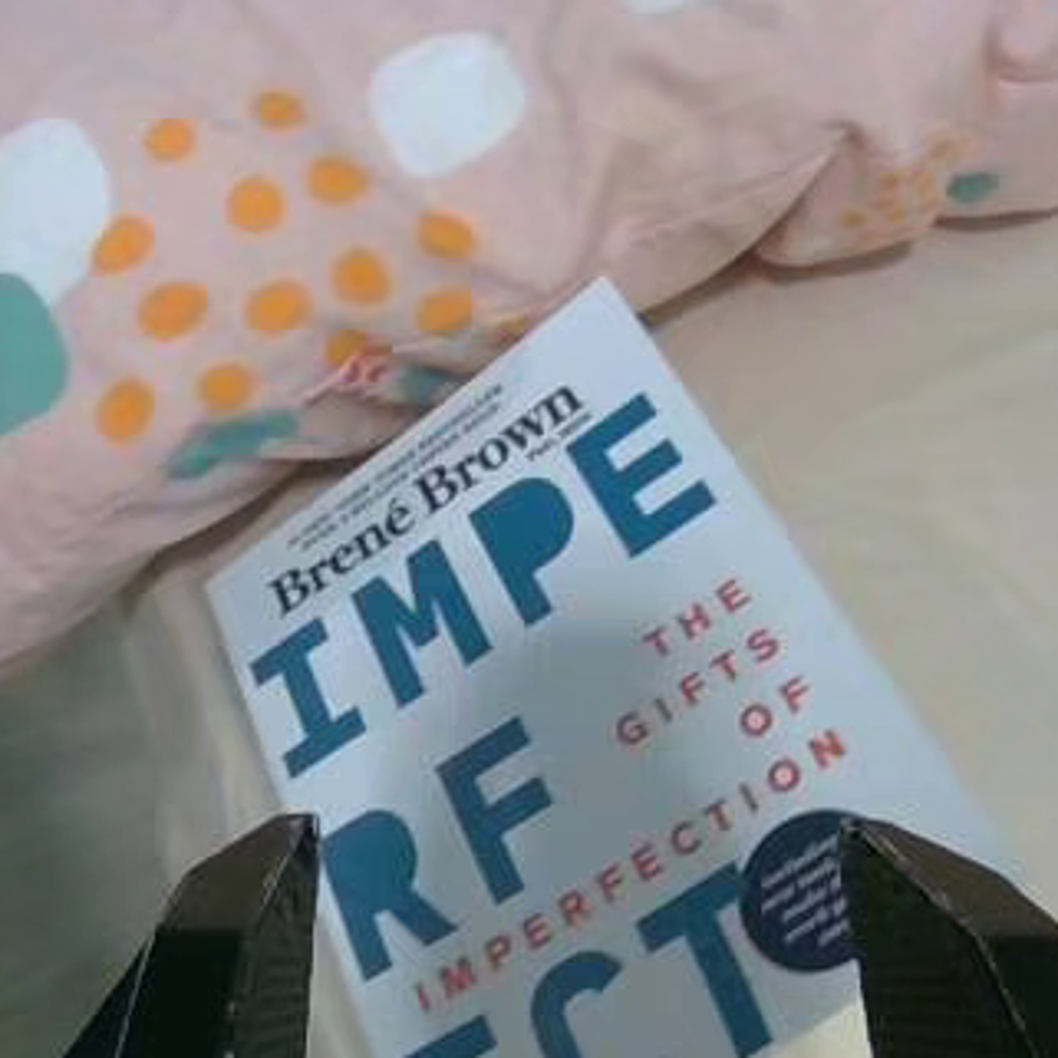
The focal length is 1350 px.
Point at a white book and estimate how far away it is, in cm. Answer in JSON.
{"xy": [552, 733], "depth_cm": 32.1}
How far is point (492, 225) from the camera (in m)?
0.350
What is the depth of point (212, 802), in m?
0.376
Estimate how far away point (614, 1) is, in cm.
34.6
